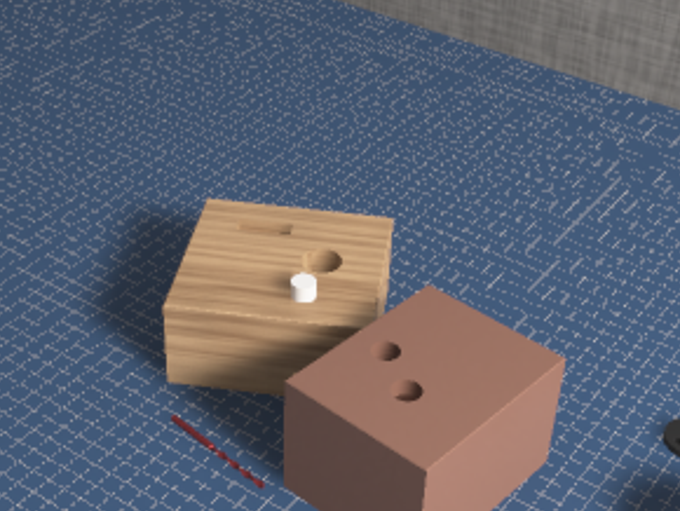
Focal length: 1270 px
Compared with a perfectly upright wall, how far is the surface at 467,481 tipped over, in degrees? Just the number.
0

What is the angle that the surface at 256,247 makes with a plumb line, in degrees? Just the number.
90

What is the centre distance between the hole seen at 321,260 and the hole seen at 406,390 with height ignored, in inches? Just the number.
4.3

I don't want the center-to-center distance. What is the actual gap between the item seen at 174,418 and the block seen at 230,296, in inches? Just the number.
0.9

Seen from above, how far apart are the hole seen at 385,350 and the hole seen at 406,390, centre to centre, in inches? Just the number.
1.0

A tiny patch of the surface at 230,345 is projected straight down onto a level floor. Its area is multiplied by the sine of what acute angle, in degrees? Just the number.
0

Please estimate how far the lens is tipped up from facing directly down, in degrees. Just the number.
55

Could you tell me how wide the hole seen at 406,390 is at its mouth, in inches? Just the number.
0.5

